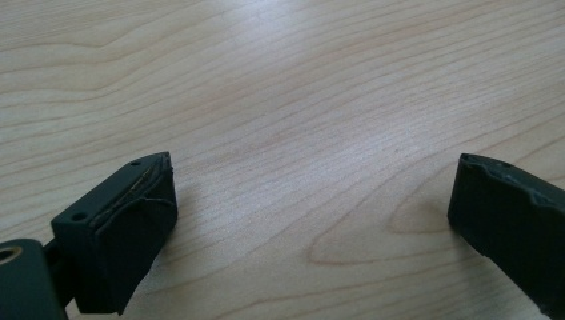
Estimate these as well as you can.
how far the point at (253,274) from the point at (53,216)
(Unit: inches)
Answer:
3
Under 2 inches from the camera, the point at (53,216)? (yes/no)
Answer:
no
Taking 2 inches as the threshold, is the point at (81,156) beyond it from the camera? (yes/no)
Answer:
yes
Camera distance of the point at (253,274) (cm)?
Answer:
9
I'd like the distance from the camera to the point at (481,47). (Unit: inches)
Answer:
5
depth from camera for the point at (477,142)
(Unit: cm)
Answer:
11
